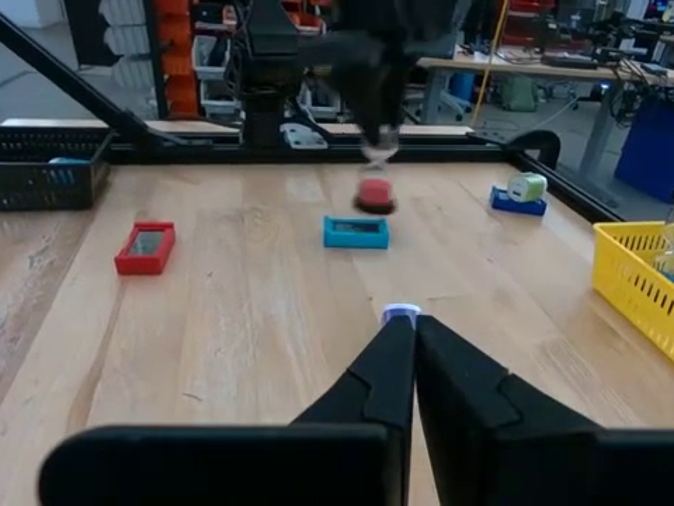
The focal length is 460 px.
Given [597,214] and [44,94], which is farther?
[44,94]

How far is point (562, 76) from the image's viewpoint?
2104 millimetres

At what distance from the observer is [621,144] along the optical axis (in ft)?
10.63

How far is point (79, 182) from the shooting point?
0.45 m

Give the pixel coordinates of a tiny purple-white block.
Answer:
(399,312)

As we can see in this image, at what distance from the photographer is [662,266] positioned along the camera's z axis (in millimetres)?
372

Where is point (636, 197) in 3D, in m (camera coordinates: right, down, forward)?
(1.806, -0.335, 2.606)

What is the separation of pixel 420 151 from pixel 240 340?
42.7 cm

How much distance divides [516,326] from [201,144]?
44.2 centimetres

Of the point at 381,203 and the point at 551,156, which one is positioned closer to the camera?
the point at 381,203

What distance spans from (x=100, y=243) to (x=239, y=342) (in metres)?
0.19

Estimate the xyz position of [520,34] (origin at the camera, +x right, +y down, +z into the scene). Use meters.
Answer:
(1.036, -1.234, 2.490)

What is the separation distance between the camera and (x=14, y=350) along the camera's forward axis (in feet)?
1.01

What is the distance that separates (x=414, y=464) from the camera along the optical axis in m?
0.25

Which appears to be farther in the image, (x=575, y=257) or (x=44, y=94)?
(x=44, y=94)

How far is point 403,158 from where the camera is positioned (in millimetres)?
646

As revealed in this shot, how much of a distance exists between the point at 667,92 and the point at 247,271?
2.94 meters

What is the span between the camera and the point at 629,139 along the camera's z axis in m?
2.73
